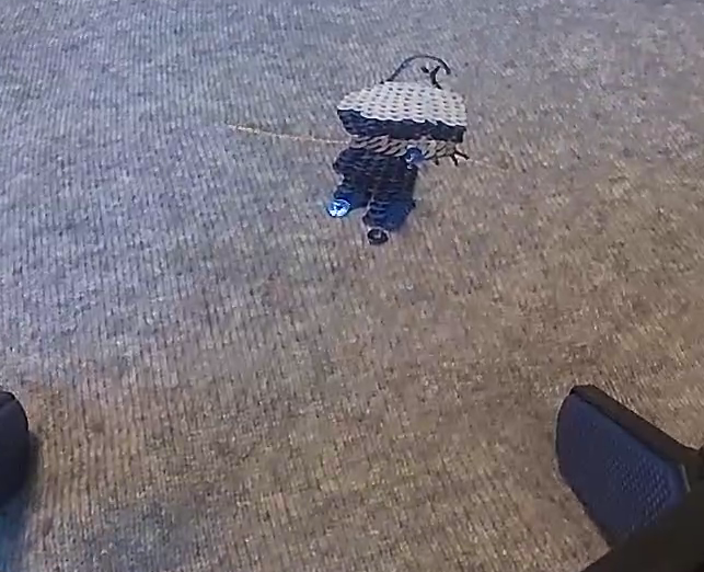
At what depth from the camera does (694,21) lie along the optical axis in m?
0.268

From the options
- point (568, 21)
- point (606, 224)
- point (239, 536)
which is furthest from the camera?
point (568, 21)

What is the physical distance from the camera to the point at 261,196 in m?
0.190

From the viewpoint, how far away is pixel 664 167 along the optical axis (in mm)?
206

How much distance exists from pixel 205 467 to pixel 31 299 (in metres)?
0.056

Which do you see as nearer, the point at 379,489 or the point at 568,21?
the point at 379,489

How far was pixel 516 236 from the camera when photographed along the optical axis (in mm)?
184

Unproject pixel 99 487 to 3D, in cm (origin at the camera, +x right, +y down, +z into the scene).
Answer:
(-4.3, 3.5, 13.4)

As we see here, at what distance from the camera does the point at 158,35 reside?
0.782 ft

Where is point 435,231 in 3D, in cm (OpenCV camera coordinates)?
(1.9, -1.2, 18.5)

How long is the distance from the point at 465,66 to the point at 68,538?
17.4 centimetres

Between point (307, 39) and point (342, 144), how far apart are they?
5.5cm

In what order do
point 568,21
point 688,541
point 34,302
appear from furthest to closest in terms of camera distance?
point 568,21 > point 34,302 > point 688,541

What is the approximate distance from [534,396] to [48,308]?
3.91 inches

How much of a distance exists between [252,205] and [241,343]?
0.041m

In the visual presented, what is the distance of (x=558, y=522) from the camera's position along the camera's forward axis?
0.440 ft

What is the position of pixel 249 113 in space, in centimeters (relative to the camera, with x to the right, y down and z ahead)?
(-2.7, -4.6, 21.3)

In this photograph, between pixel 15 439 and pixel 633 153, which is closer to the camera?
pixel 15 439

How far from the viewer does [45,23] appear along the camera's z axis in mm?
246

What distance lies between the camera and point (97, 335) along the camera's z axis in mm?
158

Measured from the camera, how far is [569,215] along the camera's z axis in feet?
0.623

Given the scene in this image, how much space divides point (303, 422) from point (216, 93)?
0.358ft

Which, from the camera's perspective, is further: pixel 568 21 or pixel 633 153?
pixel 568 21
